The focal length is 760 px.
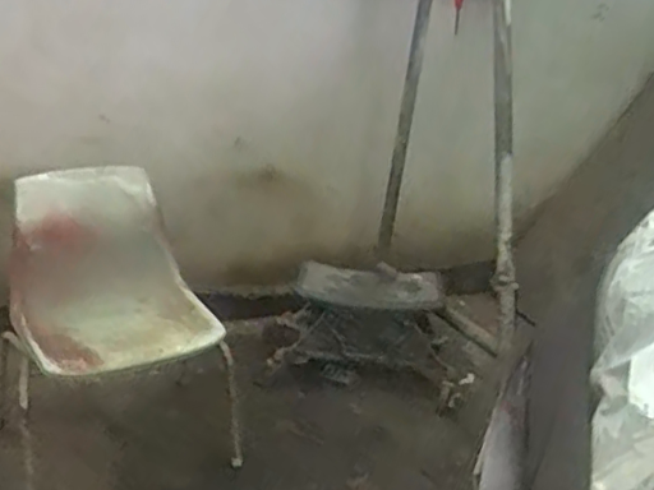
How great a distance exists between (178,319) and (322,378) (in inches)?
23.55

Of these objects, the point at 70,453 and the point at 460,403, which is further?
the point at 460,403

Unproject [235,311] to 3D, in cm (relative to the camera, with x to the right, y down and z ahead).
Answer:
(-33.8, 24.8, 281.4)

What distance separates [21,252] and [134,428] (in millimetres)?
597

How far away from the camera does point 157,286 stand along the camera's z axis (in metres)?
2.022

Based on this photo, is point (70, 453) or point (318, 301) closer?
point (70, 453)

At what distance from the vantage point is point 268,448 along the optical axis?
2125 millimetres

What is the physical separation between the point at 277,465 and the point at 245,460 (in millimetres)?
89

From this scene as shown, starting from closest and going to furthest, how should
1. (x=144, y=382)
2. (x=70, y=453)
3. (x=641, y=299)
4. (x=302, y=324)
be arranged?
(x=641, y=299) < (x=70, y=453) < (x=144, y=382) < (x=302, y=324)

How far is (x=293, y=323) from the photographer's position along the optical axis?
2617 millimetres

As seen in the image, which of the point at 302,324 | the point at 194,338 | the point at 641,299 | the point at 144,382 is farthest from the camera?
the point at 302,324

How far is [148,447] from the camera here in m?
2.070

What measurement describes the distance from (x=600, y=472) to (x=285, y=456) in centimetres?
163.6

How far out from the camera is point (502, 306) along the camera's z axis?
2191mm

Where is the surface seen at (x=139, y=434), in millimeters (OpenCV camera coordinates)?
(-521, 529, 2105)

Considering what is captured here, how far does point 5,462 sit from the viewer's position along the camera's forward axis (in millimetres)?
1994

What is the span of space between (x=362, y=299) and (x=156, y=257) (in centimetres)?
66.6

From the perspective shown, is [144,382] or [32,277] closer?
[32,277]

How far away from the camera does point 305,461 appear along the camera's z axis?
2132mm

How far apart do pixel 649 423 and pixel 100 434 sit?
1.792 m

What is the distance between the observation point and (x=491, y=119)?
8.027 ft

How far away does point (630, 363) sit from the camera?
604 millimetres

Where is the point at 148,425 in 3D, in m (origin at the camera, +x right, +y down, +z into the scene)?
(-0.502, 0.509, 2.129)
